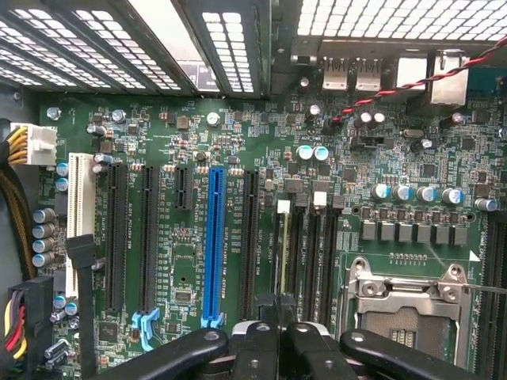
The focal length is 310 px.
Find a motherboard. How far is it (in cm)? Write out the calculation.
Pixel: (219, 203)
Edge pixels: (52, 235), (487, 227)
Size in the image = sqrt((487 - 52)^2 + (235 - 227)^2) = 435 px
Real size: about 26.6 cm
Depth = focal length * real size / size in the image = 310 * 26.6 / 435 = 19.0 cm
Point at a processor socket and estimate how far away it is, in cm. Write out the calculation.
Pixel: (423, 313)
Edge pixels: (341, 306), (469, 316)
Size in the image = sqrt((469 - 341)^2 + (316 - 306)^2) = 128 px
Real size: about 7.6 cm
Depth = focal length * real size / size in the image = 310 * 7.6 / 128 = 18.4 cm
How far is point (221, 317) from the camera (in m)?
0.19
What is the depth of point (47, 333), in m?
0.19
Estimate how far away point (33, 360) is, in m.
0.18
